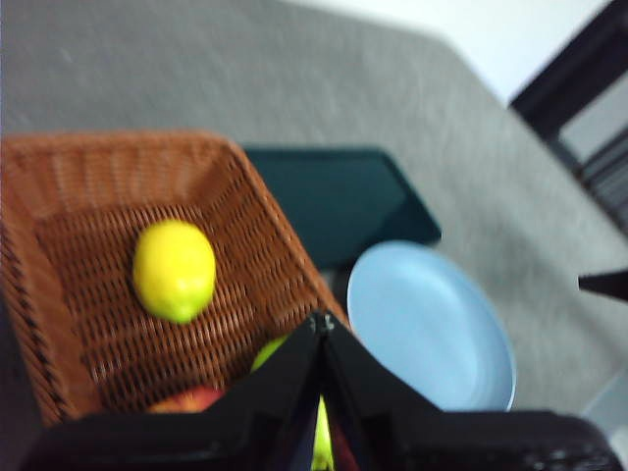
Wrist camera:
how far r the fingers from the lemon at 175,270
Round it.

19cm

How far is it from the fingertips to the basket at 59,187? Round it.

28cm

